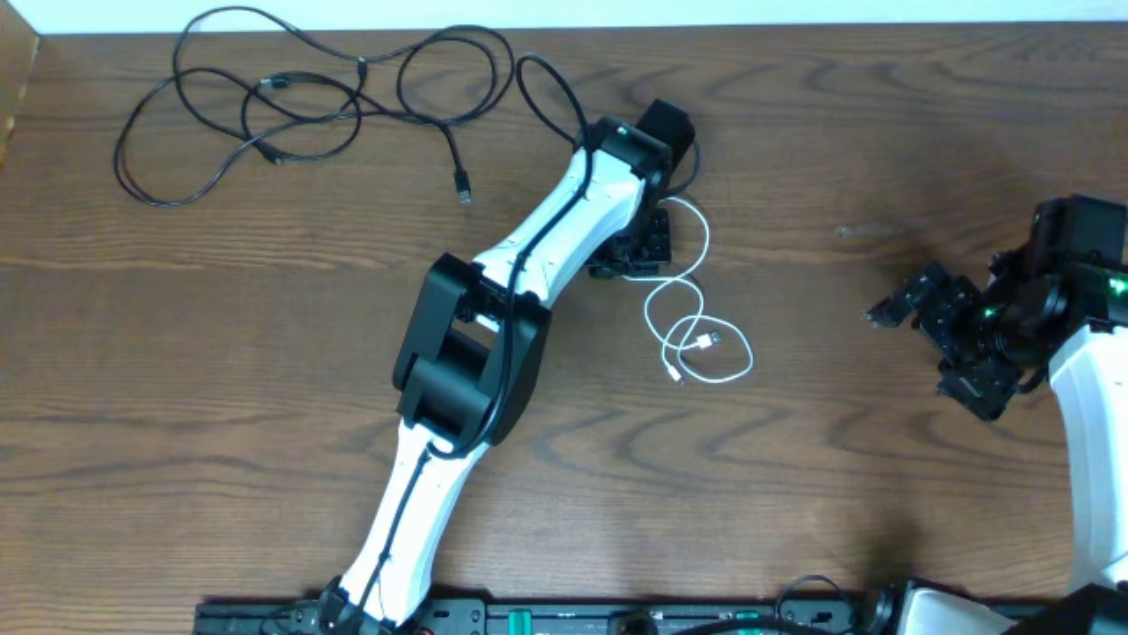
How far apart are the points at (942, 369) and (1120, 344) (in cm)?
21.6
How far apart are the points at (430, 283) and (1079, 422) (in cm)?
42.4
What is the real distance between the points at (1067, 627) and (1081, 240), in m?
0.30
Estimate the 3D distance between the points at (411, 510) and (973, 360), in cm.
47.5
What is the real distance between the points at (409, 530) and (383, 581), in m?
0.06
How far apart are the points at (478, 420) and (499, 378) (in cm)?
4.0
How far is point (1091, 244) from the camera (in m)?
0.58
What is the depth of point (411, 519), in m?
0.63
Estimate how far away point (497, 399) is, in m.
0.56
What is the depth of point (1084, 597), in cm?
40.3
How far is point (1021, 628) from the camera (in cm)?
45.6
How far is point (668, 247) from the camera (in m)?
0.85
